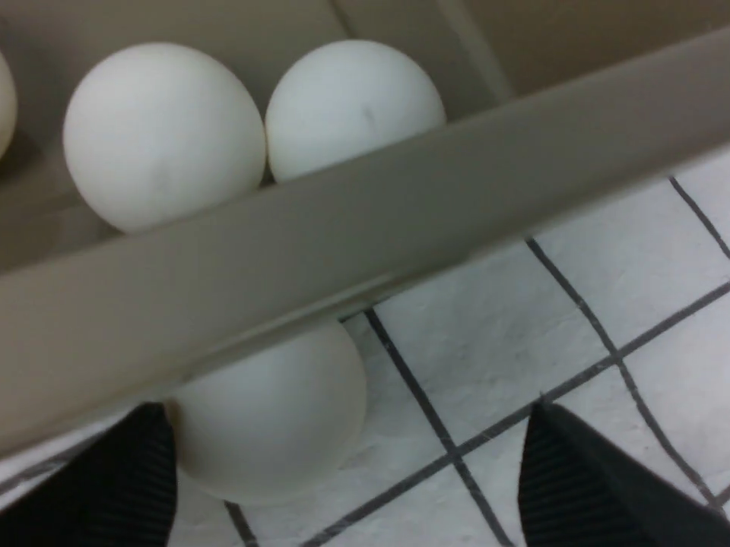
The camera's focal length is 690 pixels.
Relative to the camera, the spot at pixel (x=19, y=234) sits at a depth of 151 millimeters.
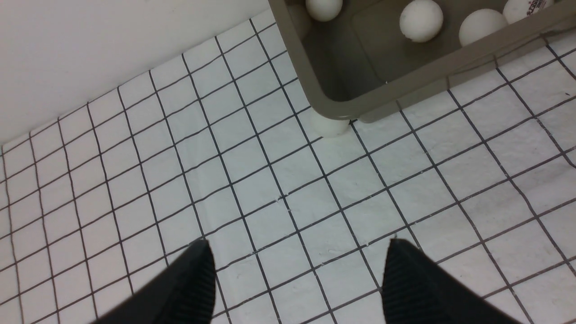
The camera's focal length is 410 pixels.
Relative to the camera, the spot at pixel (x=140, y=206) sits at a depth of 459 millimeters.
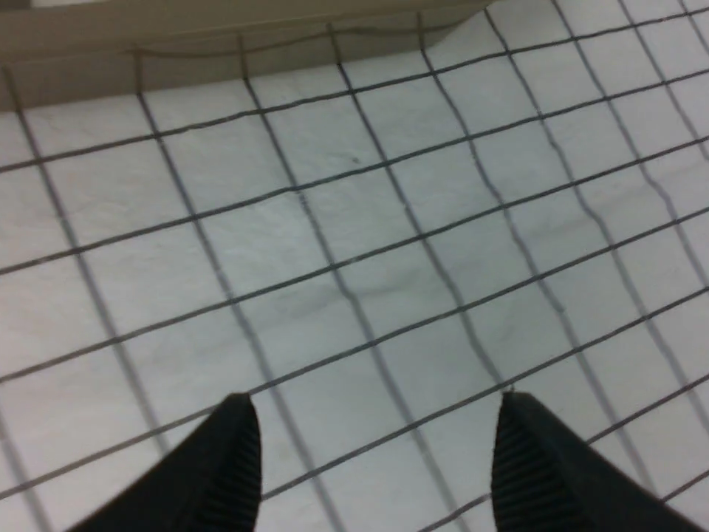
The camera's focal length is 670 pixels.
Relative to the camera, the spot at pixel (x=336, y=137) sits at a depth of 311 millimeters.
